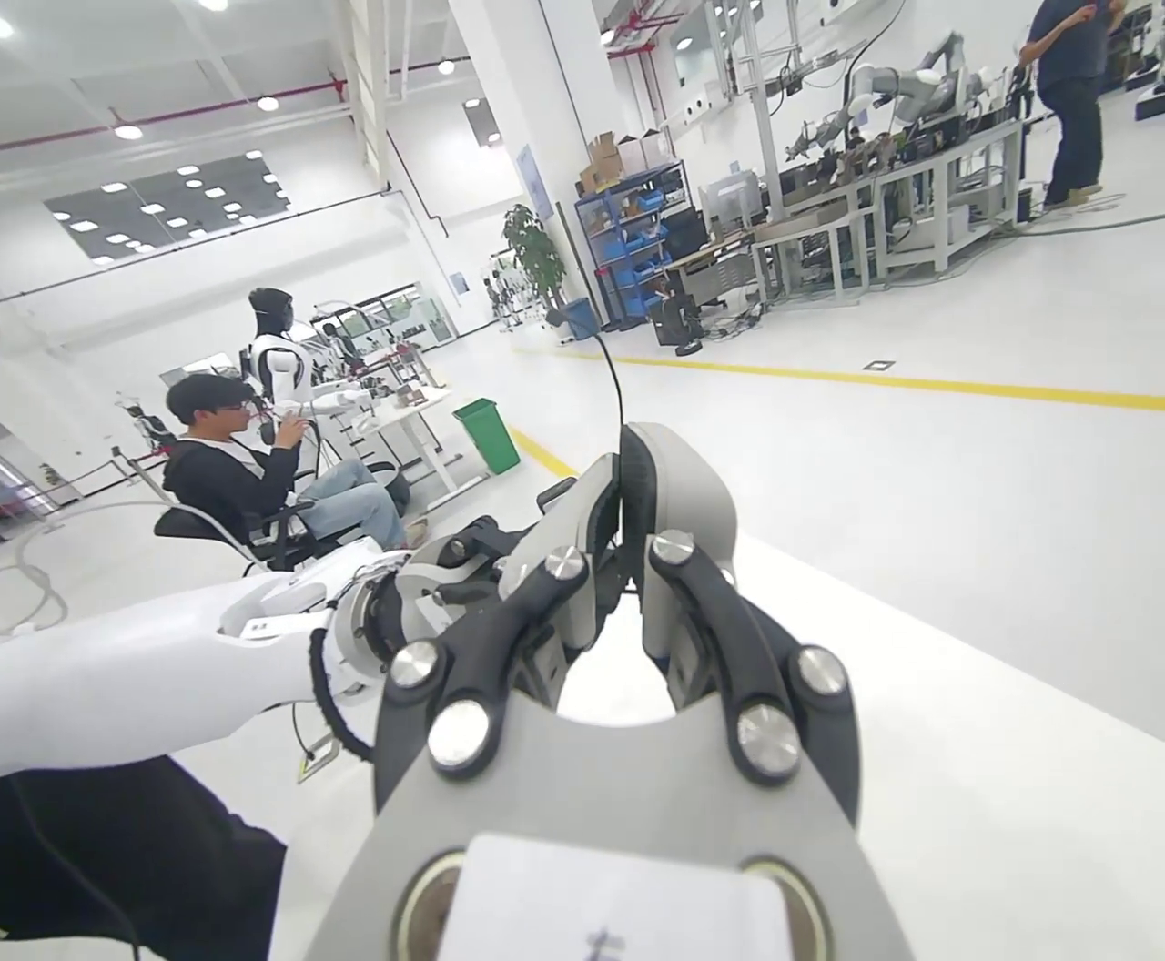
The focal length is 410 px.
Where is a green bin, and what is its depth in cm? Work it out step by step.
Pixel: (488, 434)
Edges: (470, 402), (512, 467)
Size in the image = sqrt((512 - 470)**2 + (467 - 402)**2) = 77 px
Real size ~ 50.3 cm
Distance = focal length * real size / size in the image = 410 * 50.3 / 77 = 267.8 cm
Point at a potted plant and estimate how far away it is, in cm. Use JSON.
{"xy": [531, 247], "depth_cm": 506.9}
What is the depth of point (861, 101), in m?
2.665
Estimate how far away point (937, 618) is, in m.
1.027
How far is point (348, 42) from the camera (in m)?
4.370
